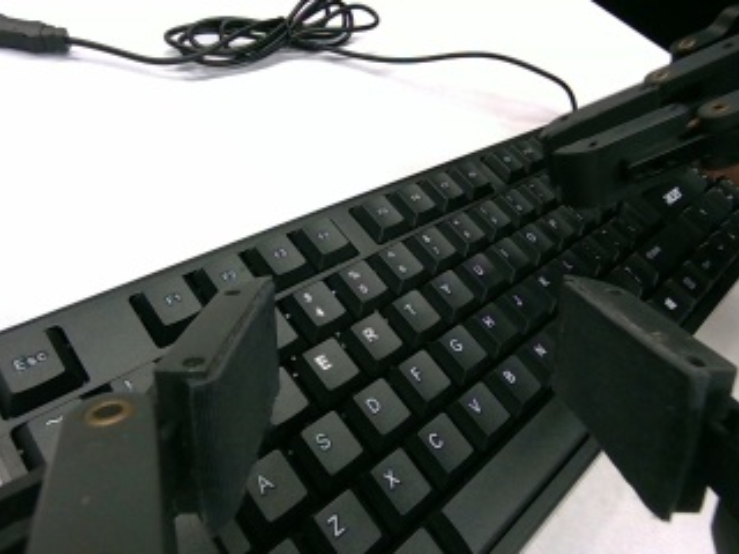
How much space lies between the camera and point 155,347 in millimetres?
141

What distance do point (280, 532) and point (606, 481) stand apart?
11.9 cm

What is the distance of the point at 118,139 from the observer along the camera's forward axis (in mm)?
210

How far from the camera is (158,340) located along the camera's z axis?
0.144 m

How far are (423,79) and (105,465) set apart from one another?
303 millimetres

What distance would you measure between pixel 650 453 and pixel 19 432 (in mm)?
133

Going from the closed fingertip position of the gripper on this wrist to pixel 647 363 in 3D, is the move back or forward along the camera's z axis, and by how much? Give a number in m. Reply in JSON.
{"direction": "back", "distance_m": 0.037}

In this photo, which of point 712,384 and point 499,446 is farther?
point 499,446

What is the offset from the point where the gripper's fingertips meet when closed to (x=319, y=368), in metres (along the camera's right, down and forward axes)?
(-0.026, 0.019, 0.034)

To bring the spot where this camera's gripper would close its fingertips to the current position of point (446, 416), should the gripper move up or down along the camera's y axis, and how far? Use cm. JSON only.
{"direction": "down", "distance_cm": 3.5}

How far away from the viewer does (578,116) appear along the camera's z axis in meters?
0.178

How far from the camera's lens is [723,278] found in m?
0.251

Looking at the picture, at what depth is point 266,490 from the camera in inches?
4.89

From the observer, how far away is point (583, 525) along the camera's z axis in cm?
16.3

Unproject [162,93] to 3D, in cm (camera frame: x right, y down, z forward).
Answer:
(-9.7, -8.7, 23.7)

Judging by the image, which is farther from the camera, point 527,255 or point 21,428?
point 527,255

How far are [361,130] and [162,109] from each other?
0.097 metres

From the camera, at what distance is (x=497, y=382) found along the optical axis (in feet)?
0.544

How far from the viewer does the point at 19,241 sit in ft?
0.553

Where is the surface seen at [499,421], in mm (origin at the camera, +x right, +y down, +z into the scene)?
(41, 45, 156)

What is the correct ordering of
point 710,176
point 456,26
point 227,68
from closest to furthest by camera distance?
point 227,68 → point 710,176 → point 456,26

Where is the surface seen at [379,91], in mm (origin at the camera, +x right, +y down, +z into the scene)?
(6, -109, 293)

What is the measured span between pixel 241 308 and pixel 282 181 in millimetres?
144

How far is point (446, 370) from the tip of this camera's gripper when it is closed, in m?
0.059

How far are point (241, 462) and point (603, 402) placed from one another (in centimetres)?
6.4

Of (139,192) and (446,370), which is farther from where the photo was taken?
(139,192)

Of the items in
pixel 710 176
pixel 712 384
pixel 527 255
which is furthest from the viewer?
pixel 710 176
